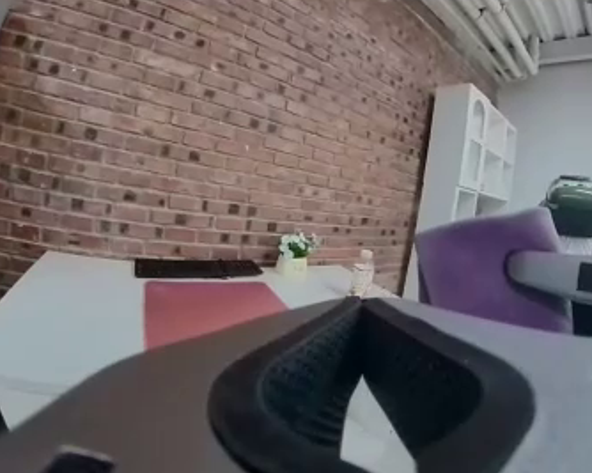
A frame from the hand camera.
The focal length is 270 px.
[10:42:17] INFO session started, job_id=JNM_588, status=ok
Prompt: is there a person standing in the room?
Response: no, nobody's in view

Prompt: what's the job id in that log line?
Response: JNM_588

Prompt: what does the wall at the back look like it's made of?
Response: it looks like it's made of bricks.

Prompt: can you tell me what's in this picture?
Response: a dark gripper reaches over a white table with a red mat, a black keyboard-like object, a small potted plant and a bottle, with a purple cloth held by another gripper on the right.

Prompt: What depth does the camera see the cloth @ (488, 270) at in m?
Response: 0.178

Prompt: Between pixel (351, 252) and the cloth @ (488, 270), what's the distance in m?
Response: 1.294

